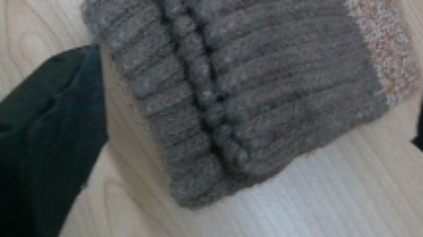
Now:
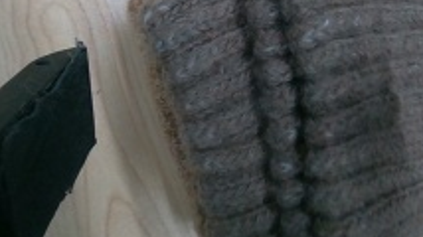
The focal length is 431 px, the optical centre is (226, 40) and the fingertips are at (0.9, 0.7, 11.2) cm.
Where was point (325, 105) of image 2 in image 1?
[220, 38]
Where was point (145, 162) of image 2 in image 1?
[129, 148]
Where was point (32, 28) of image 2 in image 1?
[14, 56]
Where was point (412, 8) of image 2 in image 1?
out of view
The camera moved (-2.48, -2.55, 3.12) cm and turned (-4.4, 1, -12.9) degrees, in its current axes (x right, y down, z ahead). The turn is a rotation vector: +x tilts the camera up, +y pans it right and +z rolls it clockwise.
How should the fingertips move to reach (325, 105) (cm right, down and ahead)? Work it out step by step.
Match in image 1: (220, 38)
Lens distortion: small
With the camera's turn undone = (220, 38) rotated by (4.4, -1, 12.9) degrees = (217, 3)
Parallax in x = 217 - 325 = -108 px
Pixels from centre = 217 - 226 = -9 px
Depth = (focal length * move right - pixels from centre * move ahead) / parallax = (431 * (-2.48) - (-9) * 3.12) / (-108) = (-1068.88 - (-28.08)) / (-108) = -1040.8 / (-108) = 9.6 cm
Right of the camera = (x - centre x) * depth / focal length = (325 - 226) * 9.6 / 431 = 2.2 cm
Down from the camera = (y - centre y) * depth / focal length = (105 - 40) * 9.6 / 431 = 1.4 cm
From the fingertips = (right, down, depth) - fingertips = (2.2, 1.4, 9.6) - (0.9, 0.7, 11.2) = (1.3, 0.7, -1.6) cm
If I closed now, would that point be between the fingertips? yes
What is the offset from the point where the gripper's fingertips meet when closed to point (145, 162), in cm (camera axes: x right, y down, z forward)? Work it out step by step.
Match in image 1: (129, 148)
Lens distortion: small
With the camera's turn undone = (129, 148) rotated by (4.4, -1, 12.9) degrees = (105, 89)
Parallax in y = 89 - 162 = -73 px
Pixels from centre = 89 - 40 = 49 px
Depth = (focal length * move down - pixels from centre * move ahead) / parallax = (431 * (-2.55) - 49 * 3.12) / (-73) = (-1099.05 - 152.88) / (-73) = -1251.93 / (-73) = 17.1 cm
Right of the camera = (x - centre x) * depth / focal length = (145 - 226) * 17.1 / 431 = -3.2 cm
Down from the camera = (y - centre y) * depth / focal length = (162 - 40) * 17.1 / 431 = 4.8 cm
From the fingertips = (right, down, depth) - fingertips = (-3.2, 4.8, 17.1) - (0.9, 0.7, 11.2) = (-4.1, 4.1, 5.9) cm
If I closed now, would that point be between the fingertips? no
